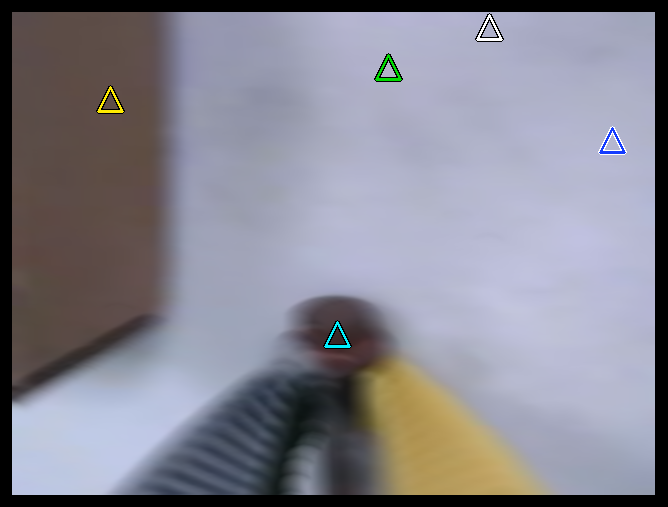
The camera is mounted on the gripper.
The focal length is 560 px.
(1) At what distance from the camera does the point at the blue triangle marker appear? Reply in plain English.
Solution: In camera coordinates, the point at the blue triangle marker has a depth of 96 mm.
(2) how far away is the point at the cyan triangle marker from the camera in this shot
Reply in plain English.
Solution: The depth of the point at the cyan triangle marker is 107 mm.
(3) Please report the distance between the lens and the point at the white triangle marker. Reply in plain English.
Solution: Measured from the camera, the point at the white triangle marker is 96 mm away.
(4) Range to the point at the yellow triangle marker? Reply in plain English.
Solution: The point at the yellow triangle marker is at a depth of 106 mm.
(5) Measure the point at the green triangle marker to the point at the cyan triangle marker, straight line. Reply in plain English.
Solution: The estimated distance from the point at the cyan triangle marker to the point at the green triangle marker is 50 mm.
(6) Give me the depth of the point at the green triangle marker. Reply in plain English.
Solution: The depth at the point at the green triangle marker is 103 mm.
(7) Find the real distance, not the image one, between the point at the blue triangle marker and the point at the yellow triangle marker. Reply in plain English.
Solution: The point at the blue triangle marker and the point at the yellow triangle marker are 90 mm apart.
